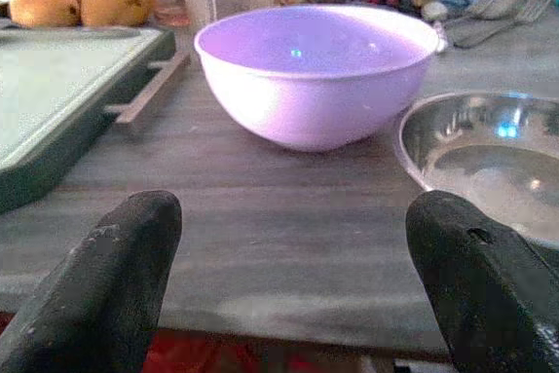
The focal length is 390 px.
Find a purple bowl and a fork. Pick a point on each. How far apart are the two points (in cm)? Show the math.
Purple bowl: at (312, 78), depth ≈ 17.5 cm
Fork: at (535, 6), depth ≈ 49.2 cm
Offset across the image ≈ 36.3 cm
Depth offset = 49.2 − 17.5 = 31.7 cm
Distance = √(offset across the image² + depth offset²) = √(36.3² + 31.7²) = 48.2 cm
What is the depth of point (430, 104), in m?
0.224
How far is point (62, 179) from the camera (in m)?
0.224
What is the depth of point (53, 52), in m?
0.357
